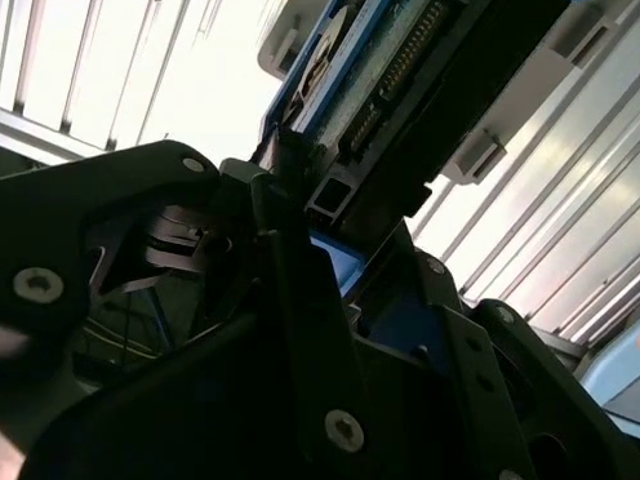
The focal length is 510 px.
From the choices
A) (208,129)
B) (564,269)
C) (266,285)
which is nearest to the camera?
(266,285)

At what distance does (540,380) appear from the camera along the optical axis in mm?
111

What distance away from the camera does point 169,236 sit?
0.354 feet

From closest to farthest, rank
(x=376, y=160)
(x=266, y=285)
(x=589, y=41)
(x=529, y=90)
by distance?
(x=266, y=285) < (x=376, y=160) < (x=589, y=41) < (x=529, y=90)

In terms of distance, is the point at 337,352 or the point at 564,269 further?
the point at 564,269

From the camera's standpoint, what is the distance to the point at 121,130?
421mm

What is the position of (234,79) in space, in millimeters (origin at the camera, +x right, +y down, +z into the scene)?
(-68, -127, 396)

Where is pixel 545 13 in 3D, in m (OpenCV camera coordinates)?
(0.046, -0.046, 0.103)

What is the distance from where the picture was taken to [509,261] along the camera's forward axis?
1.639 ft

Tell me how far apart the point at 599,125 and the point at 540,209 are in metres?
0.086

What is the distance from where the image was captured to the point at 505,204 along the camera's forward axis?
0.463 m

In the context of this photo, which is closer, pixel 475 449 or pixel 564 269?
pixel 475 449

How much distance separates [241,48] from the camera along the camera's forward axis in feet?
1.253

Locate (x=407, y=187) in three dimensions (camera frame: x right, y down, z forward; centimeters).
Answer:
(2.1, -1.3, 12.6)

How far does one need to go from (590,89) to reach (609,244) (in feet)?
0.525

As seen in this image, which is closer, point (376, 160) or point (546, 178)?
point (376, 160)

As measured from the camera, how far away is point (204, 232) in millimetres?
112

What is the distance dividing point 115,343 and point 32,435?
1.687 metres

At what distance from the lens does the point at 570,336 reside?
55.4 cm

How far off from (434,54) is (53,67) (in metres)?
0.379

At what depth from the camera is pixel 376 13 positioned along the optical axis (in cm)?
13.5

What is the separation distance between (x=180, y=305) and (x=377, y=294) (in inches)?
57.85
